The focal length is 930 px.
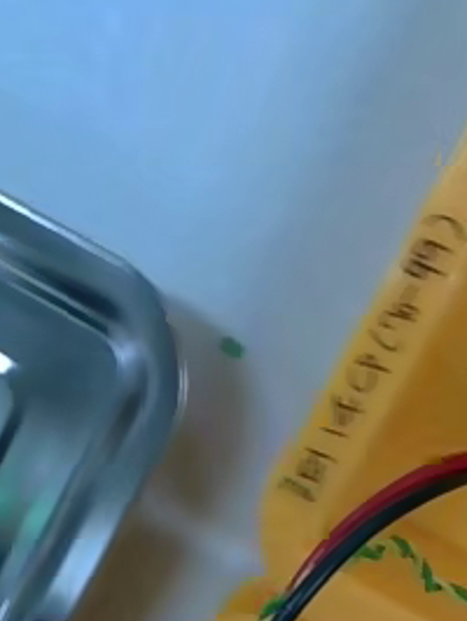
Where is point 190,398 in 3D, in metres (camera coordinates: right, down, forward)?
(-0.014, 0.029, 0.302)

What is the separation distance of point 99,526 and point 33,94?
144 millimetres

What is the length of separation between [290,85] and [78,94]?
0.071 metres

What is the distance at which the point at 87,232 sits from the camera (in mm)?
308

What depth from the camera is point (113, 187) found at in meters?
0.306

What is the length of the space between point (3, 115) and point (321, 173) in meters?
0.110

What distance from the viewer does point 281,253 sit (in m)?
0.295

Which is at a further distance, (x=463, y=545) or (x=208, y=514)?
(x=208, y=514)

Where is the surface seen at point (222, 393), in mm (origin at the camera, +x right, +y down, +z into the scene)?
(-3, 27, 300)

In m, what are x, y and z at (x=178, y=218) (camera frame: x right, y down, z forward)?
(-0.018, -0.030, 0.302)

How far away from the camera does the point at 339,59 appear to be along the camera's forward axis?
29.0 cm

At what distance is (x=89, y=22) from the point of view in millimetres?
307

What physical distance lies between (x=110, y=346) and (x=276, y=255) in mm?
63

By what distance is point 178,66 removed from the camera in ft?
0.987

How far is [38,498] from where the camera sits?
12.32 inches

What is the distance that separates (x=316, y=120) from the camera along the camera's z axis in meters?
0.292

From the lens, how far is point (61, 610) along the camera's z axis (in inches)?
11.32

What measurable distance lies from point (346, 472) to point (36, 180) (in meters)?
0.153

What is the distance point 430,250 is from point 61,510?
6.29 inches
